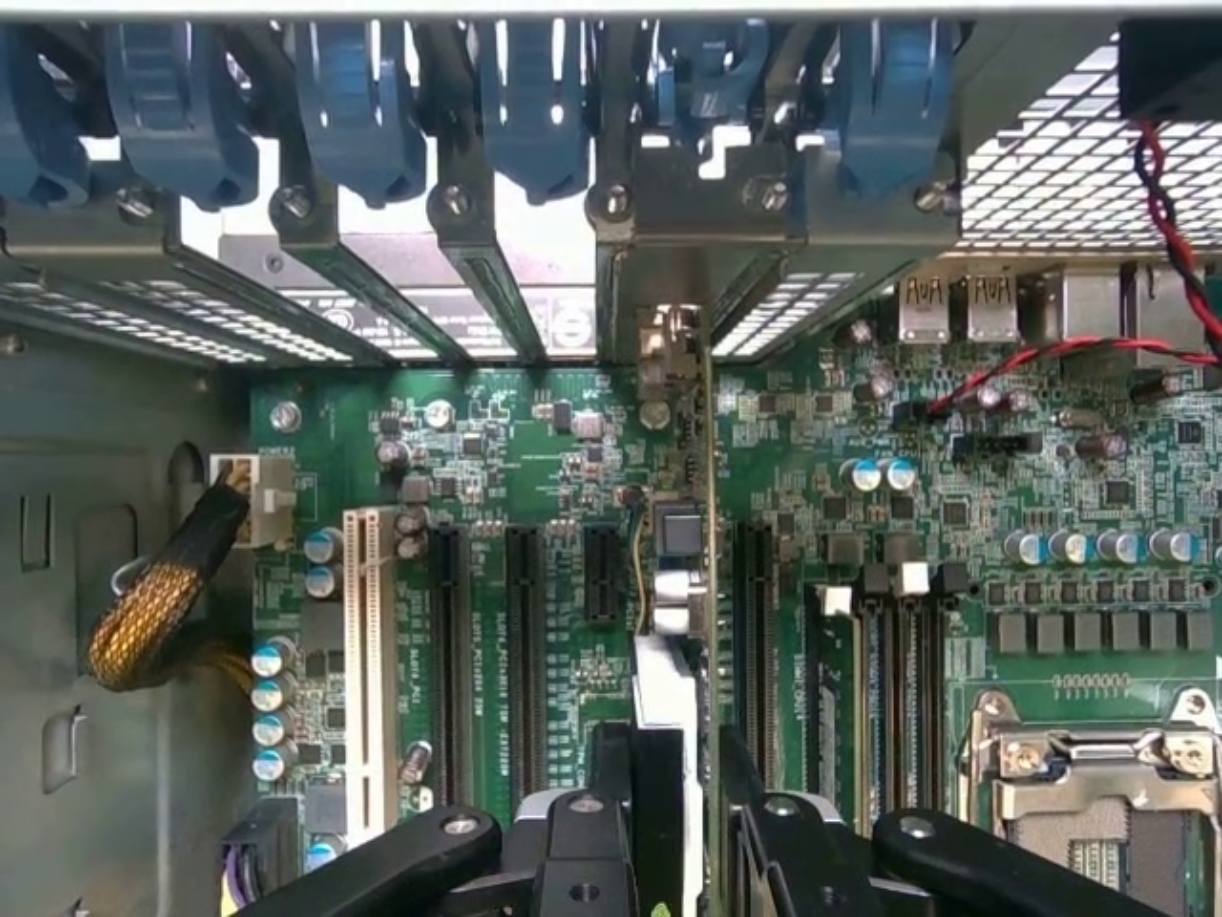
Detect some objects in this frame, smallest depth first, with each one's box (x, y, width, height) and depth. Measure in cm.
blue plastic clip: [105, 23, 153, 189], 8.1 cm
blue plastic clip: [831, 19, 126, 180], 8.2 cm
blue plastic clip: [296, 21, 132, 187], 8.2 cm
blue plastic clip: [477, 21, 113, 183], 8.4 cm
blue plastic clip: [657, 19, 112, 128], 8.9 cm
red and black wire: [928, 122, 294, 294], 9.0 cm
white PCI slot: [344, 508, 55, 338], 19.3 cm
silver capacitor: [252, 741, 46, 42], 19.5 cm
silver capacitor: [250, 672, 46, 41], 19.6 cm
silver capacitor: [252, 707, 42, 40], 19.6 cm
silver capacitor: [838, 458, 44, 35], 20.1 cm
silver capacitor: [1048, 529, 40, 36], 20.2 cm
silver capacitor: [1148, 529, 45, 35], 20.4 cm
black PCIe slot: [504, 525, 42, 283], 20.4 cm
black PCIe slot: [731, 522, 46, 263], 20.4 cm
silver capacitor: [1096, 529, 44, 36], 20.4 cm
black PCIe slot: [430, 525, 44, 279], 20.5 cm
silver capacitor: [1002, 531, 41, 34], 20.5 cm
green motherboard: [252, 336, 970, 577], 20.7 cm

